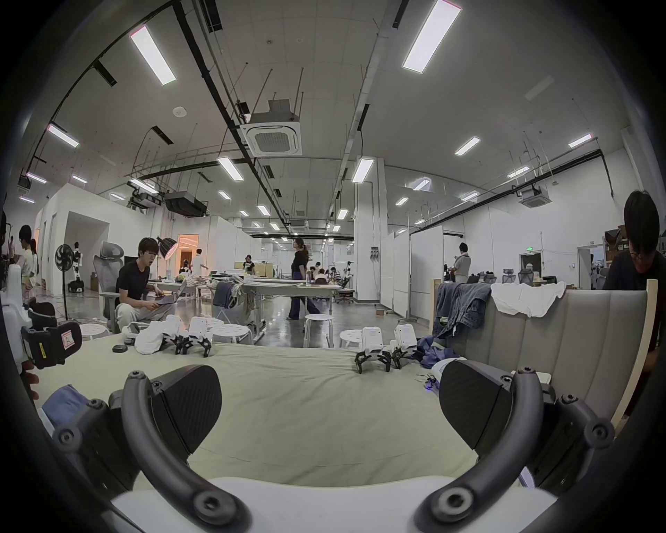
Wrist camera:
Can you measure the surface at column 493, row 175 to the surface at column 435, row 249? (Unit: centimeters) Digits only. 614.9
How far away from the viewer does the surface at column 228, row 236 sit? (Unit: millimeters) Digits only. 6881
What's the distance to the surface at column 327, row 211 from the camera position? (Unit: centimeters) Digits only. 797.2
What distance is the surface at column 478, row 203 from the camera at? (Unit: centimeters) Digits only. 613.4
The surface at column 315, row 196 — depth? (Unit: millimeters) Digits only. 7855
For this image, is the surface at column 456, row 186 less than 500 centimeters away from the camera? no
